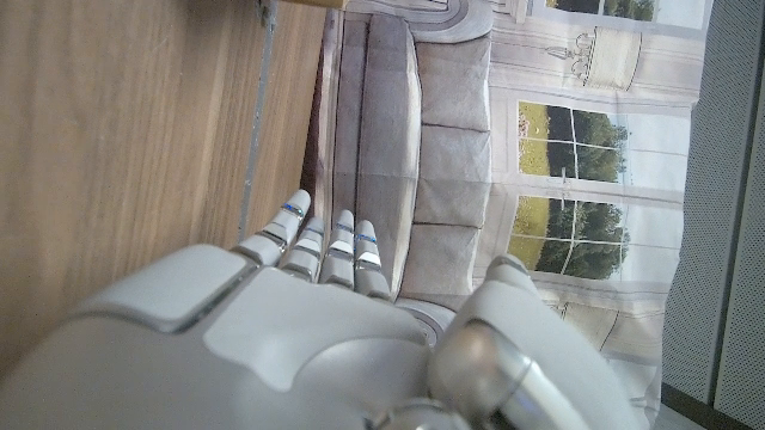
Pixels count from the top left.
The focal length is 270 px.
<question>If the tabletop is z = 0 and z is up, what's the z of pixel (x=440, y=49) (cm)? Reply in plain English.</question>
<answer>Pixel (x=440, y=49) is 24.1 cm above the tabletop.</answer>
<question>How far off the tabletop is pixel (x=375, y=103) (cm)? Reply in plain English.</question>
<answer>Measured up from the tabletop, pixel (x=375, y=103) is at 12.3 cm.</answer>
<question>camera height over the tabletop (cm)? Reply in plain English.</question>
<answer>The lens's height over the tabletop is 11.0 cm.</answer>
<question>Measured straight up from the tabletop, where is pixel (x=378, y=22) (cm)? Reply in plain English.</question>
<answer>Relative to the tabletop, the height of pixel (x=378, y=22) is 10.5 cm.</answer>
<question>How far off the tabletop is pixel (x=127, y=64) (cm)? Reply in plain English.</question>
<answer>Measured up from the tabletop, pixel (x=127, y=64) is at 0.0 cm.</answer>
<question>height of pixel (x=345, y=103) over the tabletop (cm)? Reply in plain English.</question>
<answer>Measured up from the tabletop, pixel (x=345, y=103) is at 6.4 cm.</answer>
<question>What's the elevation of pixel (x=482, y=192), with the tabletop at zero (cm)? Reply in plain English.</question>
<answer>Pixel (x=482, y=192) is 36.9 cm above the tabletop.</answer>
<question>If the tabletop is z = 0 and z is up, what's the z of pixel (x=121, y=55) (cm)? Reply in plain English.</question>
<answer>Relative to the tabletop, the height of pixel (x=121, y=55) is 0.0 cm.</answer>
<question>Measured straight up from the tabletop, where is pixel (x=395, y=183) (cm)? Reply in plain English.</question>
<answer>Pixel (x=395, y=183) is 18.9 cm above the tabletop.</answer>
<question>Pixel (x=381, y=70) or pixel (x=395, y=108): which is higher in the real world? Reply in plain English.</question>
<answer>Of pixel (x=381, y=70) and pixel (x=395, y=108), pixel (x=395, y=108) is higher.</answer>
